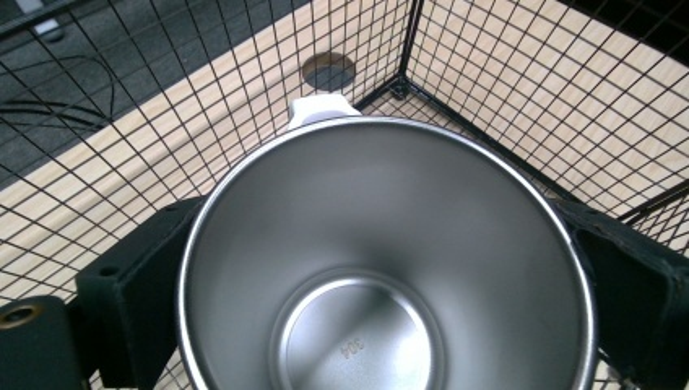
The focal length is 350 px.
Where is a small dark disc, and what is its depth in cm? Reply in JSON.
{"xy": [327, 70], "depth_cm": 32.2}
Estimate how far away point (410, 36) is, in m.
0.278
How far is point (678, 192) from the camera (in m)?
0.203
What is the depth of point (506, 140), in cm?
28.5
